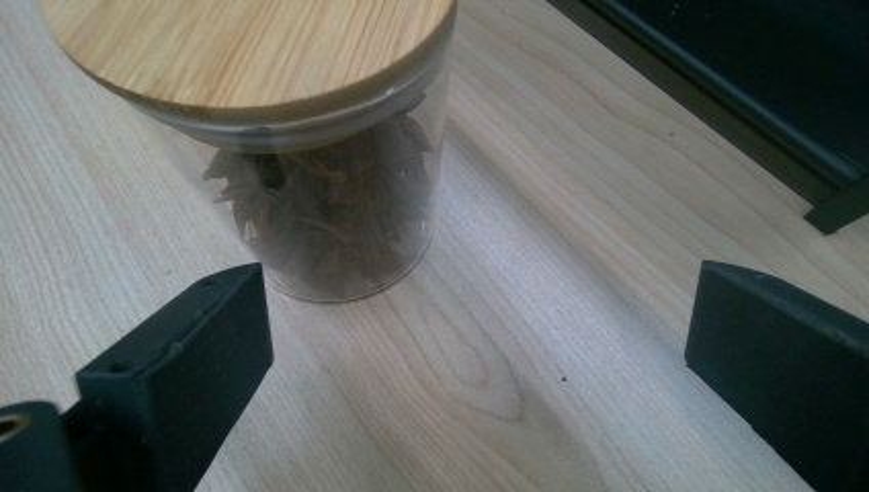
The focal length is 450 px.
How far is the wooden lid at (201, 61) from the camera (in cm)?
6.4
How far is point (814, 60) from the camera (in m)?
0.177
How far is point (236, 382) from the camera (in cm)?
7.4
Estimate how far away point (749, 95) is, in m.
0.160
